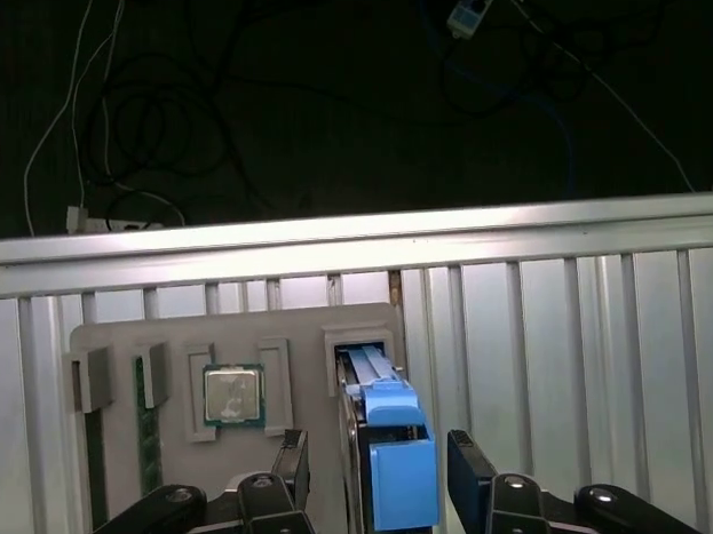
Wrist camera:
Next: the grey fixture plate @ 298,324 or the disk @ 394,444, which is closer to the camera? The disk.
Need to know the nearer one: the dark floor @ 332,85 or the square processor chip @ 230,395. The square processor chip.
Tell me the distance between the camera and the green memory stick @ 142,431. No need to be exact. 26 centimeters.
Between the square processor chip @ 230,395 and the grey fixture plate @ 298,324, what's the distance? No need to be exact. 6 centimeters.
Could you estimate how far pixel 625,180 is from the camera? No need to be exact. 117 centimeters.
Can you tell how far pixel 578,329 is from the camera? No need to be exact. 30 centimeters.
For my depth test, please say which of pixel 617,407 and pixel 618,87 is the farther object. Pixel 618,87.
